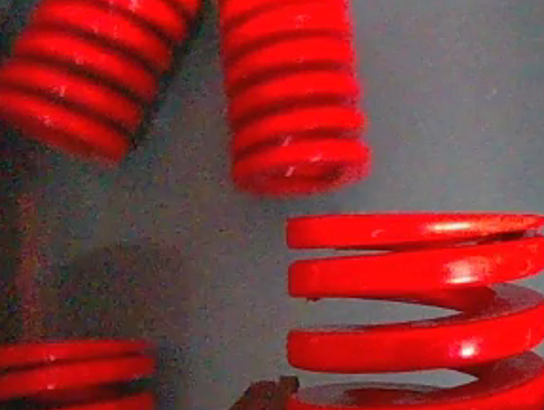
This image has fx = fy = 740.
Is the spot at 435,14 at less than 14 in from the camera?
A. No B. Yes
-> B. Yes
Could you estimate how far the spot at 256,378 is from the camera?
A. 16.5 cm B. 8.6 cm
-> A. 16.5 cm
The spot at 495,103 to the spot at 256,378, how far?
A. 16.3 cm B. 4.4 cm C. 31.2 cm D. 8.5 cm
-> D. 8.5 cm
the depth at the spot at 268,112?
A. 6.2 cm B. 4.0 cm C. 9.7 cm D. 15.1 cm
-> D. 15.1 cm
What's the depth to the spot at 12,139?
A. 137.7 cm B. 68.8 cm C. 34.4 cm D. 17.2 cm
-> D. 17.2 cm
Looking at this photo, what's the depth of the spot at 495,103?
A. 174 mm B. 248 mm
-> A. 174 mm
